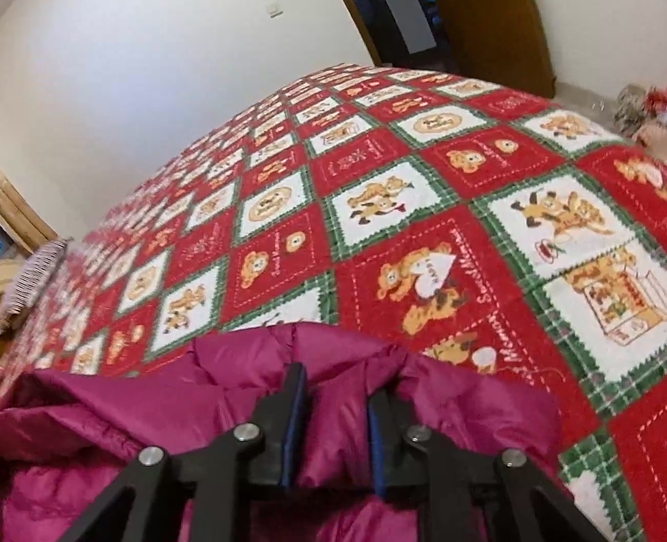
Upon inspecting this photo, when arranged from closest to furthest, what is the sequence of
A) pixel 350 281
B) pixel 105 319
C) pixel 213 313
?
pixel 350 281 < pixel 213 313 < pixel 105 319

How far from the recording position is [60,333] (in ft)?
1.410

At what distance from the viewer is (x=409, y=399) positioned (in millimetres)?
106

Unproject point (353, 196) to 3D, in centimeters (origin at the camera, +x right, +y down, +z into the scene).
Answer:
(1.6, -5.9, 24.7)

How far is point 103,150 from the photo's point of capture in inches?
61.73

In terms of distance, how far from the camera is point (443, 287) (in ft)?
0.493

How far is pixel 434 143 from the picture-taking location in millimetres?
255

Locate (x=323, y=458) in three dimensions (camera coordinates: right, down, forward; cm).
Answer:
(-0.3, 5.9, 8.8)

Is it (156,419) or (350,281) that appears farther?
(350,281)

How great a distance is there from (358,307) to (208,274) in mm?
164

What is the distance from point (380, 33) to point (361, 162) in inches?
130.07

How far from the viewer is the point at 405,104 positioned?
1.164 feet

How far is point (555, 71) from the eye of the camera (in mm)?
1285

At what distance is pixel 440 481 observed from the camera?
0.192 ft

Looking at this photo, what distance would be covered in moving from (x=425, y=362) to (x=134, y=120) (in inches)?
86.42

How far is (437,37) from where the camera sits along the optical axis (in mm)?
2782

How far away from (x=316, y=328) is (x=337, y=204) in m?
0.137

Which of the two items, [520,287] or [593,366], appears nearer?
[593,366]

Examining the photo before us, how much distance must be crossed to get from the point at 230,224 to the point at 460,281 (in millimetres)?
251

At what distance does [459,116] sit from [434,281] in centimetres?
21.5

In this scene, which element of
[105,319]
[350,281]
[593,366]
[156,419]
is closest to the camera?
[593,366]

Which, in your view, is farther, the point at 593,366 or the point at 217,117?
the point at 217,117

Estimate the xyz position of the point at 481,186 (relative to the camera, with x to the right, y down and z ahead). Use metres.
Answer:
(0.098, -0.058, 0.189)
